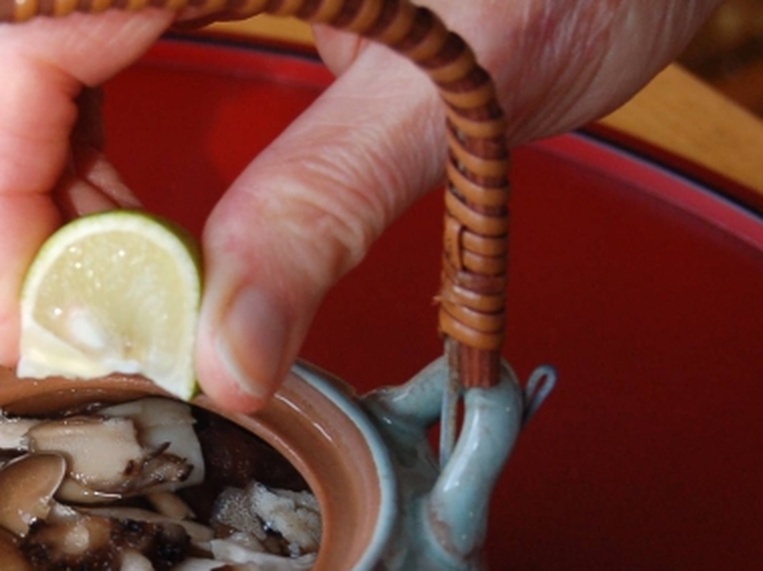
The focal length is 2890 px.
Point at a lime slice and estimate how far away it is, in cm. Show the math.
Position in the image: (114, 301)
Edge pixels: (23, 321), (202, 283)
Size in pixels = sqrt((202 - 23)^2 + (321 - 283)^2) = 183 px
Actual size ≈ 2.9 cm
Distance = focal length * actual size / size in pixels = 2890 * 2.9 / 183 = 45.8 cm
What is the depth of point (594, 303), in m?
0.651
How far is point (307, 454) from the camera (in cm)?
48.8
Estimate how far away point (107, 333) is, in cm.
46.3
